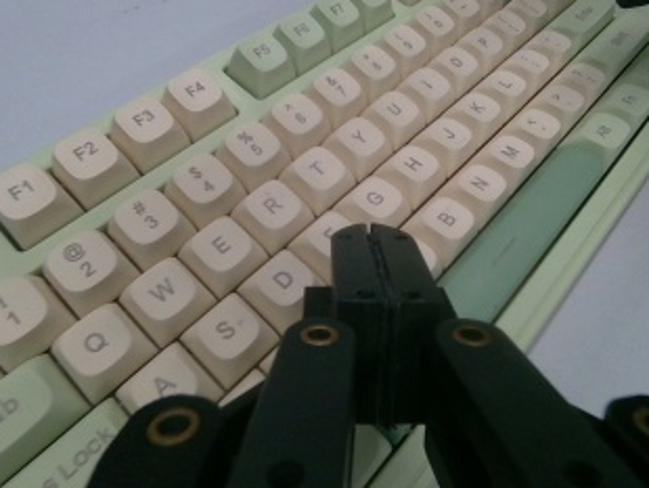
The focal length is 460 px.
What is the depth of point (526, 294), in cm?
12.8
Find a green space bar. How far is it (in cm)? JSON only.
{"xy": [501, 258], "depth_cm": 12.8}
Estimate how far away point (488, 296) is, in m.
0.122
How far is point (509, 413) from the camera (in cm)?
5.2
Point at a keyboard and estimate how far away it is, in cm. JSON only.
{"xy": [457, 114], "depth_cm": 15.9}
